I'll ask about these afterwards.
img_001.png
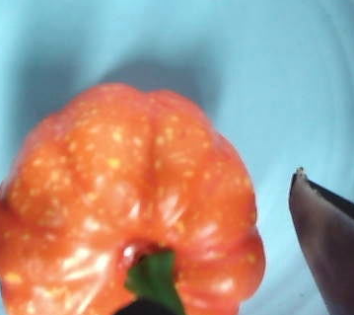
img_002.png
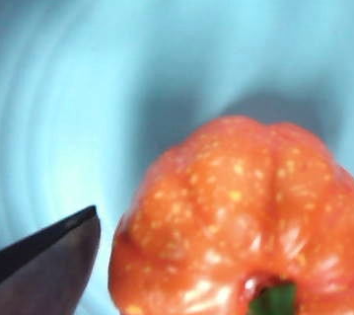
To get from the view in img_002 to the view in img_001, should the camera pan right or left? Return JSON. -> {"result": "right"}
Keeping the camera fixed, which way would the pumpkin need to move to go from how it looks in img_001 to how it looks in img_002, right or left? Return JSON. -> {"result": "right"}
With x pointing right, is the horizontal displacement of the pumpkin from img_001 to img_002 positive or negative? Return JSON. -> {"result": "positive"}
